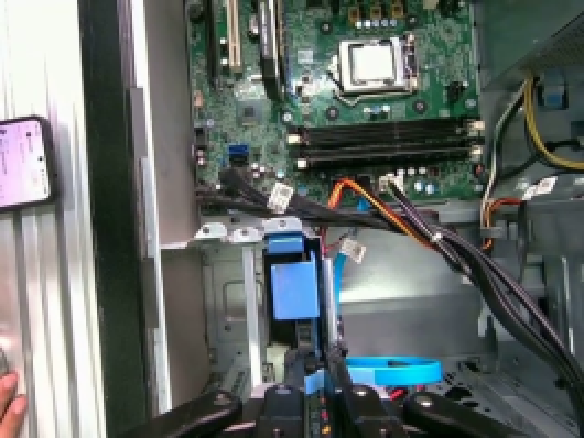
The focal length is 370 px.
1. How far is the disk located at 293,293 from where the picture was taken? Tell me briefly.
Estimated at 168 millimeters.
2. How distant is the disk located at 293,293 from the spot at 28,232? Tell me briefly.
Roughly 296 millimeters.
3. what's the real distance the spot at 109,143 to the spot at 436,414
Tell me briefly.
Straight line: 156 millimeters.
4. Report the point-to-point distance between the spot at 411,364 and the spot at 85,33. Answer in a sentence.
That's roughly 210 millimeters.
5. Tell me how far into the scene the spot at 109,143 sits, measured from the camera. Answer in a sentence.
The spot at 109,143 sits about 156 millimeters away.
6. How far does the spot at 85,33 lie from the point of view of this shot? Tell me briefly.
158 millimeters or so.
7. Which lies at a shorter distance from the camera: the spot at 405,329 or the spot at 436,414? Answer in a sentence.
That would be the spot at 436,414.
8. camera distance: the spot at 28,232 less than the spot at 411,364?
No.
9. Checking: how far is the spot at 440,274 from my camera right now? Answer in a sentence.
That's 327 millimeters.
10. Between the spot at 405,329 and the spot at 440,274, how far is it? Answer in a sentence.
They're about 59 millimeters apart.
